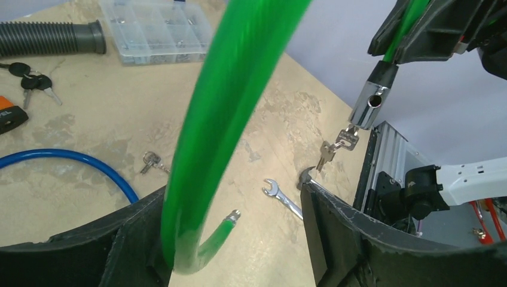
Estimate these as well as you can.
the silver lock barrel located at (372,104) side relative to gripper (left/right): Right.
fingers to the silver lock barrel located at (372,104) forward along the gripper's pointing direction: 9.4 centimetres.
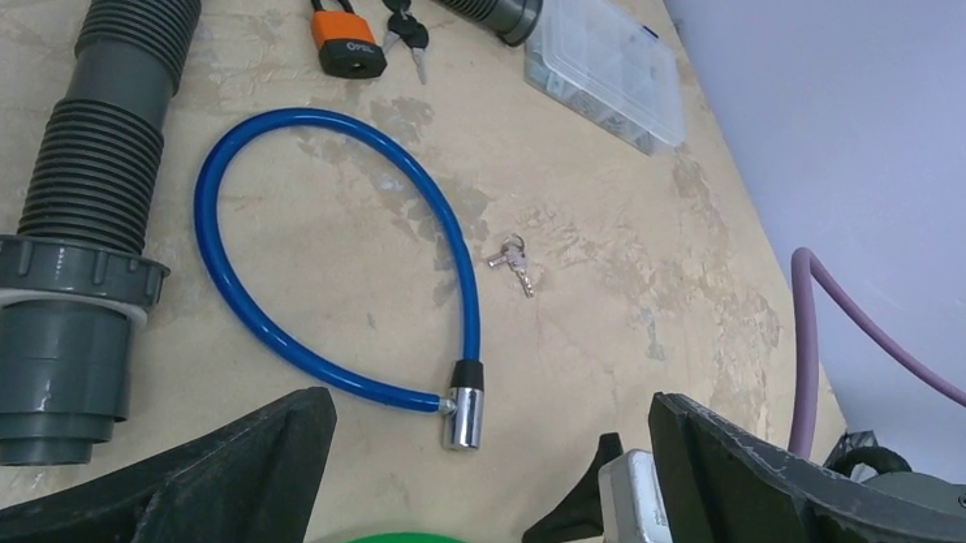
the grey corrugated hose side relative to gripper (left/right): Left.
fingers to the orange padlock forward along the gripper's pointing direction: 32.3 centimetres.
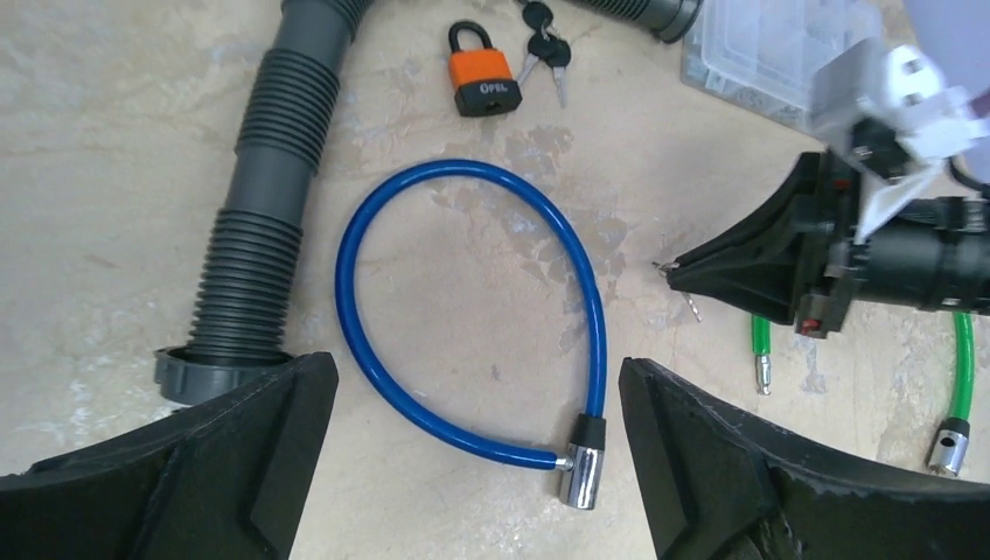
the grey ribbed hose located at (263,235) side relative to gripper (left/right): Left.
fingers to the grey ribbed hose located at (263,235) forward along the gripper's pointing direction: 11.5 centimetres.
